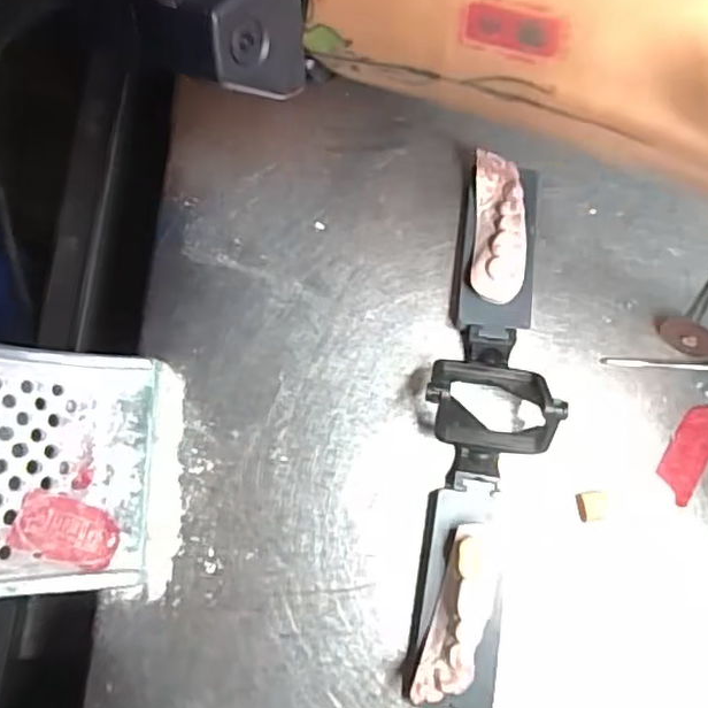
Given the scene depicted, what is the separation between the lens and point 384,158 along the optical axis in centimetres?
27.8

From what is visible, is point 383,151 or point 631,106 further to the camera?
point 383,151

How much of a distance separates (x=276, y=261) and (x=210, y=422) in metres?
0.064

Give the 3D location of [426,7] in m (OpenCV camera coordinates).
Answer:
(0.017, -0.082, 0.158)

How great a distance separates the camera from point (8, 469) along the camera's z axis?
230 mm

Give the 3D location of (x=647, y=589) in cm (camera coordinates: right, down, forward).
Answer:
(9.8, 7.7, 24.1)

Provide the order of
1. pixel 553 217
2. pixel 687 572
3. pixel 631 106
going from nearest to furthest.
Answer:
pixel 631 106 < pixel 687 572 < pixel 553 217

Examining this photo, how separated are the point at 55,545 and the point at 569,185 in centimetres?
22.1

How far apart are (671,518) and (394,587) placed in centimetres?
9.7

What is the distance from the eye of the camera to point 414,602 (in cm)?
24.2

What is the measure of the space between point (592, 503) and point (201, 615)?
0.135 metres

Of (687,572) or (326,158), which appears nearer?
(687,572)

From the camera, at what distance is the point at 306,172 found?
277mm

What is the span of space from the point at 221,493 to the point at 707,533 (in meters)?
0.167

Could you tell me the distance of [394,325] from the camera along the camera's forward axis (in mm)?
261

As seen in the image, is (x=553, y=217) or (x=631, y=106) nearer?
(x=631, y=106)

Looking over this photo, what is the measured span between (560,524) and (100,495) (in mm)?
155

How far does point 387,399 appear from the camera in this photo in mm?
257

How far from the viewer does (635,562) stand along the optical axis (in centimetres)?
24.2

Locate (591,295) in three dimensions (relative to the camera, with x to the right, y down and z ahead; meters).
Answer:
(0.089, -0.022, 0.260)

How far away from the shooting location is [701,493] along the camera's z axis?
24.4cm

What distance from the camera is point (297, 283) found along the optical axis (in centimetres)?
26.9

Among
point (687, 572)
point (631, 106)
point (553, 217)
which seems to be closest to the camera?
point (631, 106)
